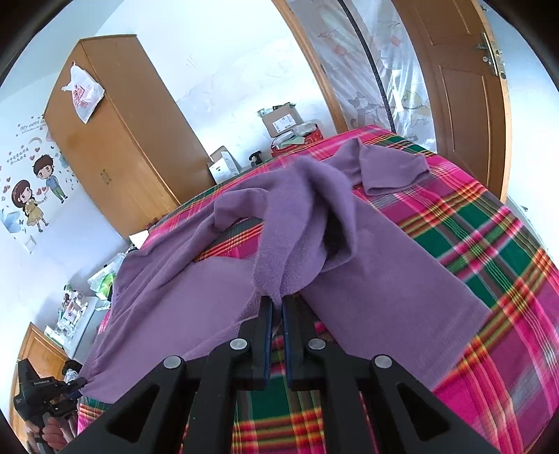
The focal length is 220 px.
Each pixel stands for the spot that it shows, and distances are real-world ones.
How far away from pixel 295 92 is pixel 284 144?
15.45 inches

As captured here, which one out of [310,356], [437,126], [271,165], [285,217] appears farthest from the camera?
[437,126]

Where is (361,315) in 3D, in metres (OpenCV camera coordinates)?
(0.071, 0.060, 0.166)

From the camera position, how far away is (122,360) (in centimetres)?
23.7

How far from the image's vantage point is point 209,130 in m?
1.351

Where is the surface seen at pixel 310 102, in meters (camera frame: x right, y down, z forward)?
(0.210, -0.900, 1.127)

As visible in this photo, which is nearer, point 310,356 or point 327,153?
point 310,356

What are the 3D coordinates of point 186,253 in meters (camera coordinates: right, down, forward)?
(-0.153, 0.014, 0.339)

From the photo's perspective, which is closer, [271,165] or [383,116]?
[271,165]

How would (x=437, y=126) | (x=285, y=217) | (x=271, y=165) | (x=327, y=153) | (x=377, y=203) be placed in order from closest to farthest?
(x=285, y=217), (x=377, y=203), (x=327, y=153), (x=271, y=165), (x=437, y=126)

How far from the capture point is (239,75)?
1.040 metres

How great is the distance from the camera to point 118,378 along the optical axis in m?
0.210

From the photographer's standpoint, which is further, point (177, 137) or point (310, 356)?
point (177, 137)

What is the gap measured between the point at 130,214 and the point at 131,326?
1.327m

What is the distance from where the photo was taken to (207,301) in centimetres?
26.2

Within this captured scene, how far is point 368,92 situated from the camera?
118.6 centimetres

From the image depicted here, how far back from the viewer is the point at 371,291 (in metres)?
0.177

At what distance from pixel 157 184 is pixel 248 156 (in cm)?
69.3

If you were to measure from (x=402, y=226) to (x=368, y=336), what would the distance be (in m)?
0.137

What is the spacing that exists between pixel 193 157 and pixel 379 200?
1.405 meters

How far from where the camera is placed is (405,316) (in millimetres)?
147

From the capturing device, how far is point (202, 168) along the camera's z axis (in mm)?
1415

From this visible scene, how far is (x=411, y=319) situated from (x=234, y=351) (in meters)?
0.145
